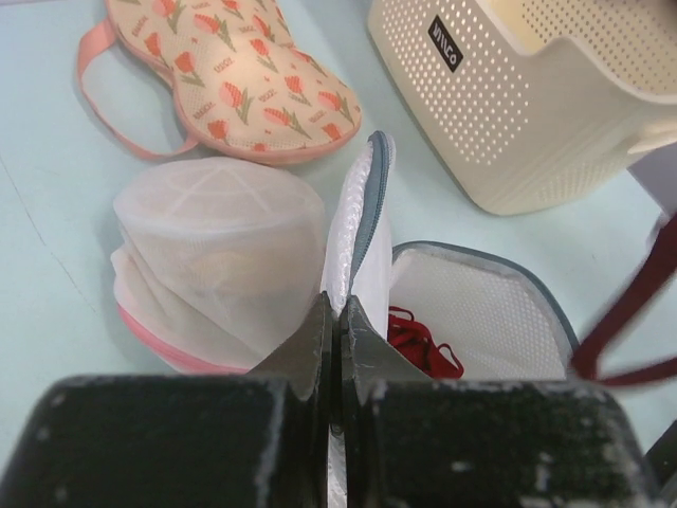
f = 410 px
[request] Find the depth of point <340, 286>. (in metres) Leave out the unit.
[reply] 0.129
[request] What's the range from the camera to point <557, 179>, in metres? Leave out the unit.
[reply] 0.396
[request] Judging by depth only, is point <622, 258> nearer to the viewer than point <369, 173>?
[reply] no
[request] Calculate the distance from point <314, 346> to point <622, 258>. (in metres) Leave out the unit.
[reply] 0.523
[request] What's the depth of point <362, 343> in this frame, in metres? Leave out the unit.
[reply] 0.097
